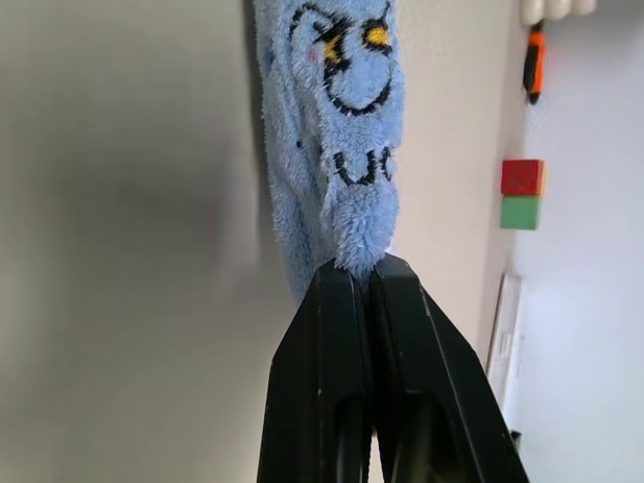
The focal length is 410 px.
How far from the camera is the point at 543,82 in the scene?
1.944 feet

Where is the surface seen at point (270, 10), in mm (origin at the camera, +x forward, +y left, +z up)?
(97, 12, 54)

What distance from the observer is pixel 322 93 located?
0.303 ft

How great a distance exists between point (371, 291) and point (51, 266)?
6.1 cm

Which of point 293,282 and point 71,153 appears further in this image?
point 293,282

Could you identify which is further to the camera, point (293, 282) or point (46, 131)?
point (293, 282)

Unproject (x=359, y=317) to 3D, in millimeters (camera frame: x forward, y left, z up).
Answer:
(70, -6, -13)

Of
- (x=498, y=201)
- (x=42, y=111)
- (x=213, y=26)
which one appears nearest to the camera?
(x=42, y=111)

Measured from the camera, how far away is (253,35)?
0.382 ft

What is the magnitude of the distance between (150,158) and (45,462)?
0.066 metres

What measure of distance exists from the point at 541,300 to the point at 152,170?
0.608 m

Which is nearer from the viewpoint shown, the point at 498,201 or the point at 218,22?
the point at 218,22

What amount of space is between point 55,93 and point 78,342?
0.049 metres

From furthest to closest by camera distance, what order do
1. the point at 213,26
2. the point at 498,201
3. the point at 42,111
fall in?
the point at 498,201, the point at 213,26, the point at 42,111

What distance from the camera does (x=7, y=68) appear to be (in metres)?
0.069

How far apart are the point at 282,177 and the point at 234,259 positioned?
1.12 inches

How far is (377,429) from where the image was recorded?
0.217 feet

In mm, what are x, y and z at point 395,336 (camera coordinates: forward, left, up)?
(64, -11, -15)

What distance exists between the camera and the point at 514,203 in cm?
49.0

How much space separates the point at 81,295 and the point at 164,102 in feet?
0.153

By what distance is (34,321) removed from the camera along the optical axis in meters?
0.076

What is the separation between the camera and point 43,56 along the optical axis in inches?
2.87

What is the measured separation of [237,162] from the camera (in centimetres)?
11.6
